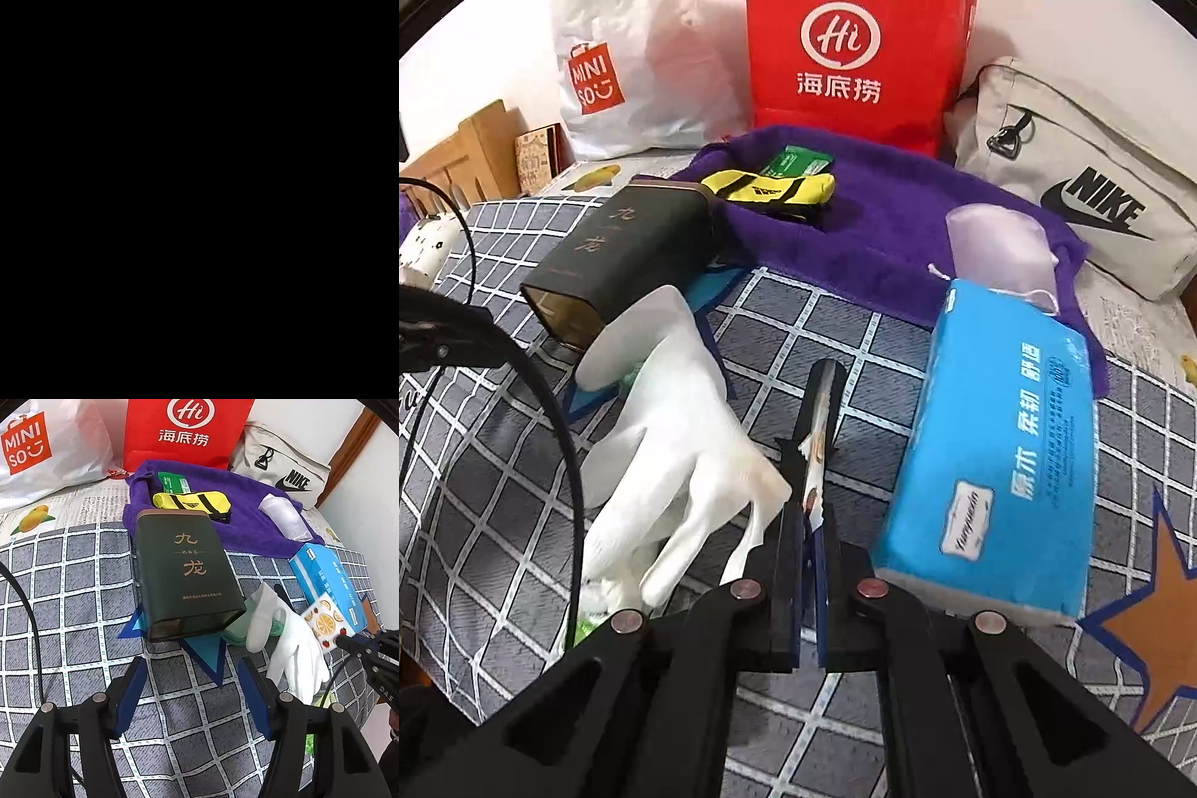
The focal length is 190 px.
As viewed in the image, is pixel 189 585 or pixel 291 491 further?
pixel 291 491

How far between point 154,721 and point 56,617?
0.459 ft

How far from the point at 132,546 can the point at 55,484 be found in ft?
0.693

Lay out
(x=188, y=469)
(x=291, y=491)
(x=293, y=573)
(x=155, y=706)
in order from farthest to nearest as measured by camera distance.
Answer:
(x=291, y=491) → (x=188, y=469) → (x=293, y=573) → (x=155, y=706)

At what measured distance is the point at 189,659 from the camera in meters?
0.176

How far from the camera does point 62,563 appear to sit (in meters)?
0.173

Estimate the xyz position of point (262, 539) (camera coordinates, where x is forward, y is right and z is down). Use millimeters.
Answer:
(247, 89, -84)

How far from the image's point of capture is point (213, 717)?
15.3 centimetres

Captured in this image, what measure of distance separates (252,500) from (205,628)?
321 millimetres

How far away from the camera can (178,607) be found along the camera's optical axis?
0.432 feet

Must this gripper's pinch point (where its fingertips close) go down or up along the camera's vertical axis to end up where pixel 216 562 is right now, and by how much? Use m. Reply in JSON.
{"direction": "up", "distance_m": 0.076}

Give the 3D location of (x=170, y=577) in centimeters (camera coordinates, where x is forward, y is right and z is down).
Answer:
(14.1, -2.2, -1.6)

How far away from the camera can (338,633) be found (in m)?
0.185

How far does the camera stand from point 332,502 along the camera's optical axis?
1.871ft

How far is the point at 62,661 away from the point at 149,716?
0.097 meters

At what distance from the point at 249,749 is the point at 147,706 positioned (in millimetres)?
119

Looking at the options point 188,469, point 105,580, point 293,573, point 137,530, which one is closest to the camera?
point 137,530

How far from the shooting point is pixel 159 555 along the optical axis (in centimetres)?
14.8

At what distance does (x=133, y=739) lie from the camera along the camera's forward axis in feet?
0.397

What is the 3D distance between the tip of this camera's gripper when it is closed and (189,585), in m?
0.056

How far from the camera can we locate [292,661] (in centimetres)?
16.8

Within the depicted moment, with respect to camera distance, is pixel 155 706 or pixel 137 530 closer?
pixel 155 706

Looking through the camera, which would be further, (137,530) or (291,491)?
(291,491)

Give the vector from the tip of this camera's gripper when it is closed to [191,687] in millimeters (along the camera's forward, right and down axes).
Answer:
(35, -2, 38)

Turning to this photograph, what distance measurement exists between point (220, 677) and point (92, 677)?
0.124 m

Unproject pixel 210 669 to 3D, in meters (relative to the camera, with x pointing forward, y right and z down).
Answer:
(0.176, 0.011, 0.069)

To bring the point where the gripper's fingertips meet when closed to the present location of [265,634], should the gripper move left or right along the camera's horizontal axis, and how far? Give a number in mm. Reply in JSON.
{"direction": "right", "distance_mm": 63}
